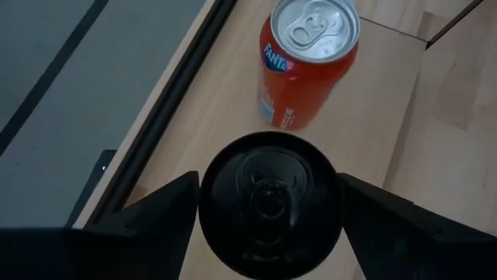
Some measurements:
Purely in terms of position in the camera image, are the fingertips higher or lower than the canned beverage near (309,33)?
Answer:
In the camera image, the fingertips appear lower than the canned beverage near (309,33).
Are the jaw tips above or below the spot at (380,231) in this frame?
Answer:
In the frame, the jaw tips are above the spot at (380,231).
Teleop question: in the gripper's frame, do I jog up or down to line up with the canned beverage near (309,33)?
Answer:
For pointing at the canned beverage near (309,33), the required vertical shift in the tool frame is up.
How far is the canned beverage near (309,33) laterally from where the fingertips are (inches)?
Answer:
For the fingers to line up with the canned beverage near (309,33), the hand should shift 1.0 inches to the right.
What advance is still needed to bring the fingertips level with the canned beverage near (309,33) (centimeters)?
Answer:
The remaining forward travel before the fingers are even with the canned beverage near (309,33) is 6.6 centimeters.
